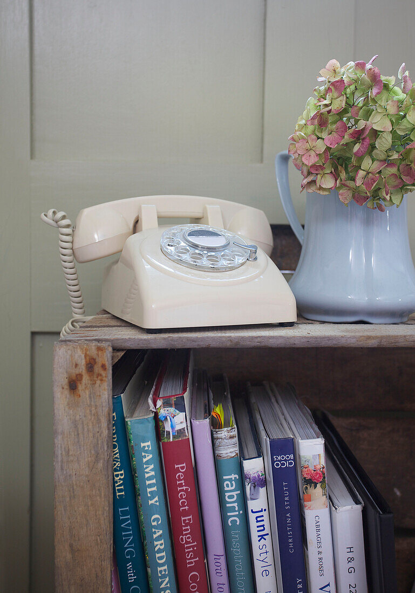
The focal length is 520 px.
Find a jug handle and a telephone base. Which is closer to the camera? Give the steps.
Jug handle: pixel (286, 193), depth: about 57.6 cm
Telephone base: pixel (192, 290), depth: about 44.3 cm
Comparison: 44.3 < 57.6
Closer to the camera: telephone base
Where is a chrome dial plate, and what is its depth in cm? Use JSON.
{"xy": [204, 248], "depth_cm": 49.9}
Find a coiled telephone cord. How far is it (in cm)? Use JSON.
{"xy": [67, 268], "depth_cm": 57.0}
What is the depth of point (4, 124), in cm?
67.4
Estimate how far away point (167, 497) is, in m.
0.450
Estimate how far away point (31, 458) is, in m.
0.691
